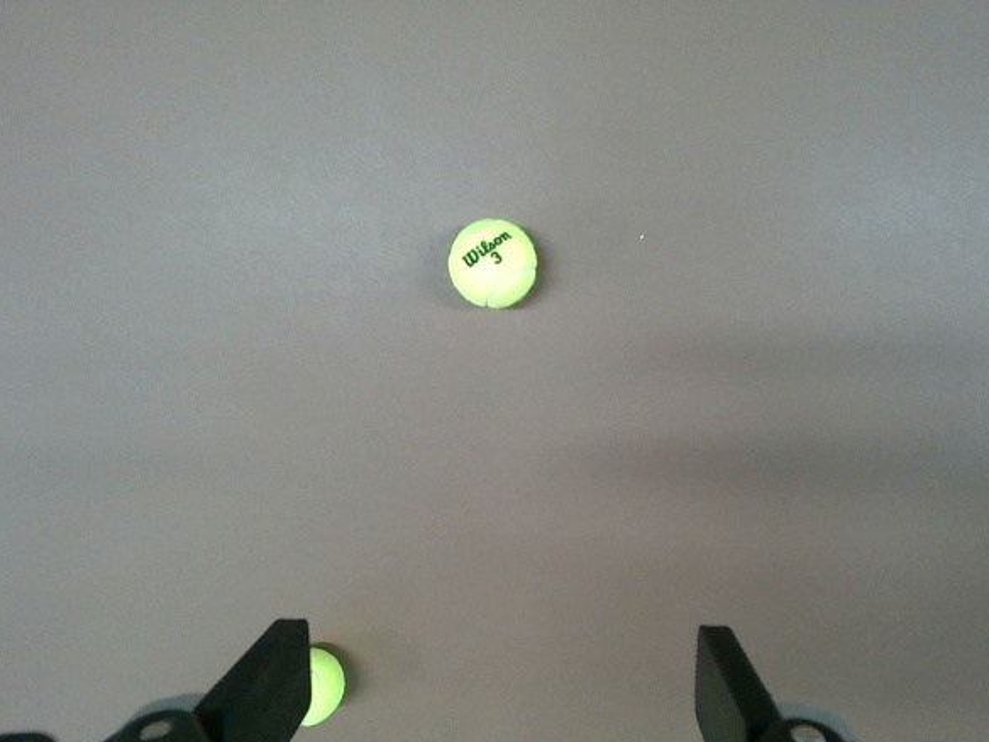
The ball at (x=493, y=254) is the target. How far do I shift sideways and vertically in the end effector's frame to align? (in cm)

2.9 left, then 15.1 up

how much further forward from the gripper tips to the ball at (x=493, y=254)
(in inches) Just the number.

13.4

